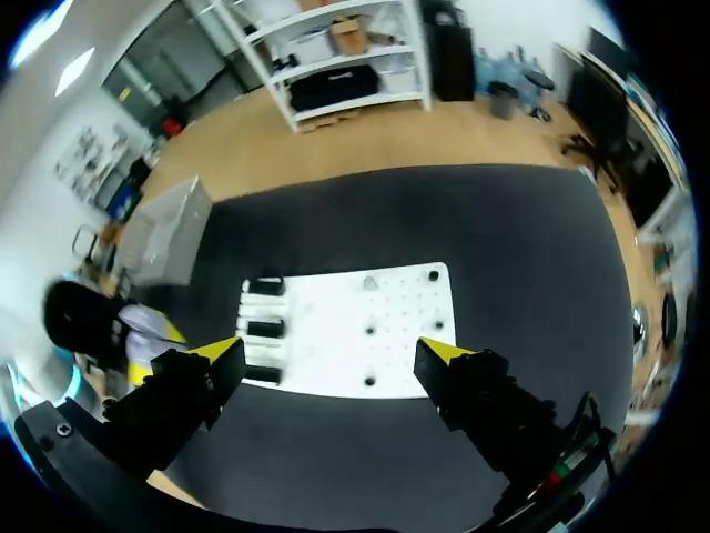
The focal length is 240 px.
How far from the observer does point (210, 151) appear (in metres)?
2.316

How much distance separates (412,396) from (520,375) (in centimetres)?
13.9

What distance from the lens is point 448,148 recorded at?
1.300 metres

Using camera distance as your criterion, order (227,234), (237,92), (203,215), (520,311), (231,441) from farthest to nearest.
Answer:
(237,92)
(203,215)
(227,234)
(231,441)
(520,311)

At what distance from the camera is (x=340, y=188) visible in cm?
38.8

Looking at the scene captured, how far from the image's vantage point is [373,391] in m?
0.238

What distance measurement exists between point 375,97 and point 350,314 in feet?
6.002

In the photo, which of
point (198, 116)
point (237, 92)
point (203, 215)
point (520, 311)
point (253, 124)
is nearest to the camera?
point (520, 311)

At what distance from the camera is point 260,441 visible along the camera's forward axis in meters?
0.242

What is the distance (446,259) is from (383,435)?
234 millimetres

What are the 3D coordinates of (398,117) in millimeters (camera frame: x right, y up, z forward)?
(464, 1114, 1559)

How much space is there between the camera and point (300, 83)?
1584mm

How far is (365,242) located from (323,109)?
180.6 centimetres

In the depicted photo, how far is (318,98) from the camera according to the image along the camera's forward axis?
62.23 inches

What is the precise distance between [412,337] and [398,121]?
175.4 centimetres

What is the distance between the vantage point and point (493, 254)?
0.264 metres

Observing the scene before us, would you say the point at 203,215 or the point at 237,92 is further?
the point at 237,92

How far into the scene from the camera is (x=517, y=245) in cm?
25.6

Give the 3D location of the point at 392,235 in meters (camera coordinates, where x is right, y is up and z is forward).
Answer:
(0.073, 0.032, 0.321)

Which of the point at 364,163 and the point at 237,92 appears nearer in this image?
the point at 364,163

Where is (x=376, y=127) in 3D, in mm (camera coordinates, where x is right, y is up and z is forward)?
(282, 1005, 1573)

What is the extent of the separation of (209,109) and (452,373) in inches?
184.99

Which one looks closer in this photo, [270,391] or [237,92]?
[270,391]
